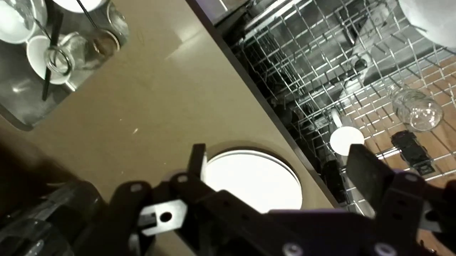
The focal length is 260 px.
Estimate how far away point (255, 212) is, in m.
0.09
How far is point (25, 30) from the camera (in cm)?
60.7
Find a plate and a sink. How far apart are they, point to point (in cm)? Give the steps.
Plate: at (255, 181), depth ≈ 48.7 cm
Sink: at (21, 96), depth ≈ 63.4 cm
Gap across the image ≈ 58.0 cm
Depth gap = 63.4 - 48.7 = 14.7 cm
Total distance = √(gap across the image² + depth gap²) = √(58.0² + 14.7²) = 59.8 cm
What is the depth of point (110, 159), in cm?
56.5
